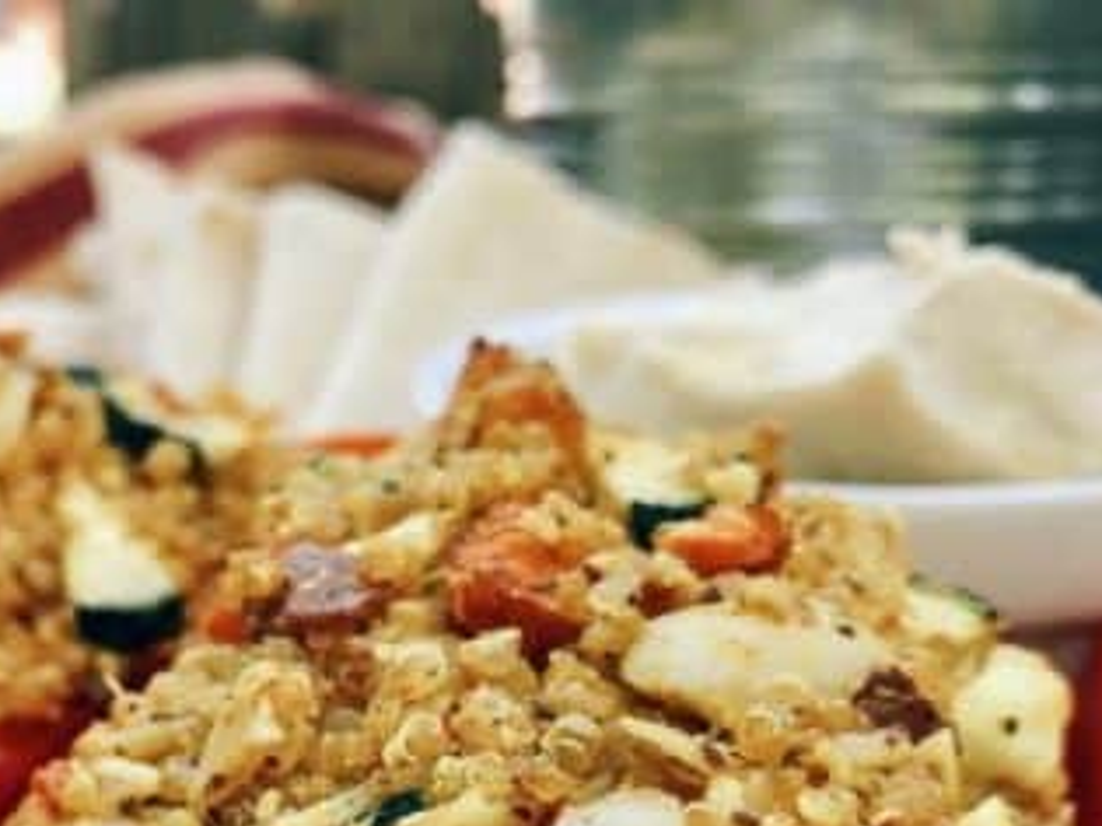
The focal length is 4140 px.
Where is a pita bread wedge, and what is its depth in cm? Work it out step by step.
Location: (484, 271)
Edges: (299, 425), (603, 201)
Span in pixels = sqrt((603 - 299)**2 + (425 - 201)**2) = 378 px
Physical span ~ 4.7 cm
Distance from the camera = focal length * physical span / span in pixels = 4140 * 4.7 / 378 = 51.5 cm
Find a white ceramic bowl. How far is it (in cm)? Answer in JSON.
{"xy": [1044, 516], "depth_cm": 40.7}
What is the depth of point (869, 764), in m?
0.313
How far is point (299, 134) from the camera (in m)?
0.669
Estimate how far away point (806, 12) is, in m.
0.570
